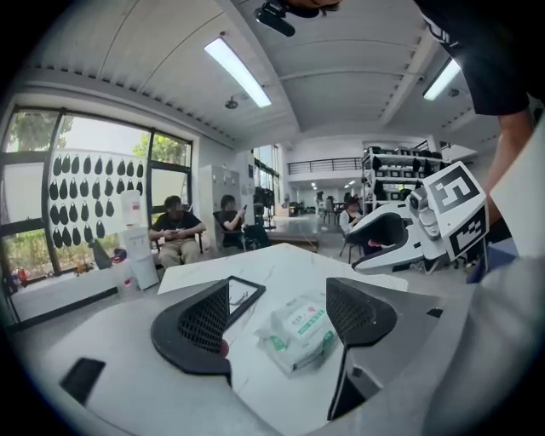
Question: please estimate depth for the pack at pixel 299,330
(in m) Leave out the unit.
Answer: 0.19

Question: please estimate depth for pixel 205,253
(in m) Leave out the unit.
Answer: 2.35

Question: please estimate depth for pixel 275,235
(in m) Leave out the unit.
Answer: 2.97

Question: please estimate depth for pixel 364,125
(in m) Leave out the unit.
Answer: 2.17

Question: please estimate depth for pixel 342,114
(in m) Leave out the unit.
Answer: 2.10

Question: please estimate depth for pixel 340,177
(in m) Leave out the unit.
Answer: 5.02

